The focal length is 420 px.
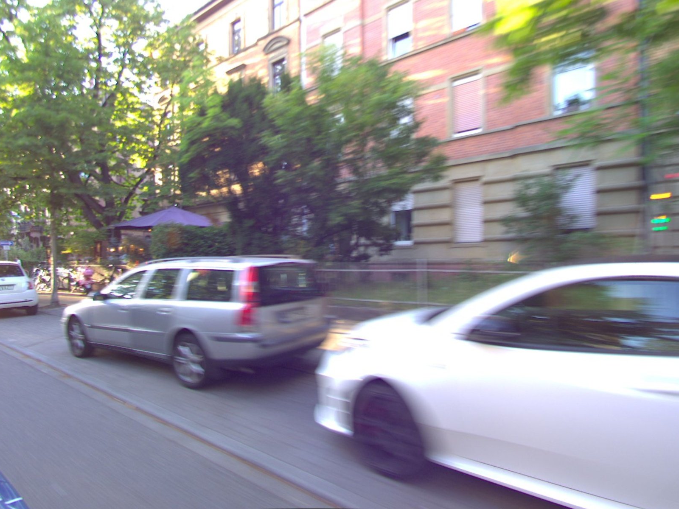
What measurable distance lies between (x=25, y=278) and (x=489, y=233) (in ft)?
46.0

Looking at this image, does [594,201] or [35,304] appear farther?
[594,201]

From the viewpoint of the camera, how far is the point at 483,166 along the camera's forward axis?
1452cm

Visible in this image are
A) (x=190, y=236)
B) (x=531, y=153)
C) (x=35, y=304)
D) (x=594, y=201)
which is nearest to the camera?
(x=35, y=304)

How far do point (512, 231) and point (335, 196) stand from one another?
18.5 ft

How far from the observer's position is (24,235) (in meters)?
43.6

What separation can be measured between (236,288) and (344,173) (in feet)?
23.0

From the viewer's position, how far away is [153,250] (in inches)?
564

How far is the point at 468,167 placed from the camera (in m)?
14.8

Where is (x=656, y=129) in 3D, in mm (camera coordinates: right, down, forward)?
(6412, -2463, 8977)

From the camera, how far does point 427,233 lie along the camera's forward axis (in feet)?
51.7

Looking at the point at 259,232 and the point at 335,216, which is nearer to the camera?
the point at 335,216

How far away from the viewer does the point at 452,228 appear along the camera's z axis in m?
15.2

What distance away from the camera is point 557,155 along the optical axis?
13.0 meters

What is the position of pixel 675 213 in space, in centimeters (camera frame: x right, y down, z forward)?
(798, -93, 1056)

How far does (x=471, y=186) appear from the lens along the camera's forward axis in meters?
15.0

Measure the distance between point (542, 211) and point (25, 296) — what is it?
46.6 feet

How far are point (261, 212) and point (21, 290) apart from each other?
672 centimetres

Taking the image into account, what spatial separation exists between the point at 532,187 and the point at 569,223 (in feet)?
8.18

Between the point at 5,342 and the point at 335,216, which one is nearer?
the point at 5,342

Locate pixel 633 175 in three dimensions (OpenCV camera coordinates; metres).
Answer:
(7.89, -2.08, 11.89)

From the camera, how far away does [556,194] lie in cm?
1143

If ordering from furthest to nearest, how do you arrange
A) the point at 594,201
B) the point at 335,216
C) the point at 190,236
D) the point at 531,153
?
the point at 190,236 → the point at 531,153 → the point at 594,201 → the point at 335,216
